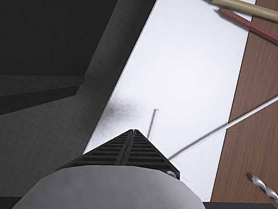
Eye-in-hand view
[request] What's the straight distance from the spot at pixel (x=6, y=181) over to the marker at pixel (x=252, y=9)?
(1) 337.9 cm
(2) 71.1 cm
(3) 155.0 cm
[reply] (3)
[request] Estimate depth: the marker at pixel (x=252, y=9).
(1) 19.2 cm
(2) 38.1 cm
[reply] (1)
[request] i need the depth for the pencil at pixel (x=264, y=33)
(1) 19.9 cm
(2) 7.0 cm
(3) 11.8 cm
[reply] (1)
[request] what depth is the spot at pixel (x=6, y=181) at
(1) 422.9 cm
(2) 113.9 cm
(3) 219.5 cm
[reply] (2)
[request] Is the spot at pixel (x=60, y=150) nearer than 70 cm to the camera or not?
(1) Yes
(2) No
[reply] (2)
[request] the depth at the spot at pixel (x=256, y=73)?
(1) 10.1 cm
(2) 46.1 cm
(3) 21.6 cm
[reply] (3)
